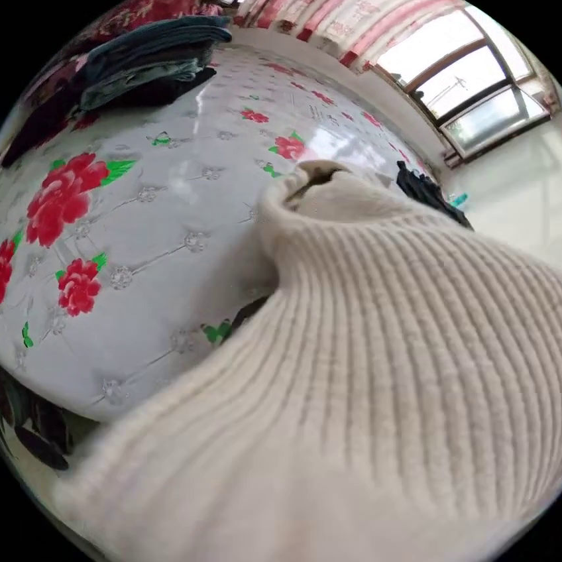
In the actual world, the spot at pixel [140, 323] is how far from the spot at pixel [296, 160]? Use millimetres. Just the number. 446
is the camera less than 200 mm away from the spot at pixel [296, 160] No
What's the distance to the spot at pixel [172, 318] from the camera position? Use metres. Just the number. 0.203
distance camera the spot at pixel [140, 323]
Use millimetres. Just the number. 183
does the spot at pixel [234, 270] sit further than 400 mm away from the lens No
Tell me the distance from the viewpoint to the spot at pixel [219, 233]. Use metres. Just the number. 0.264
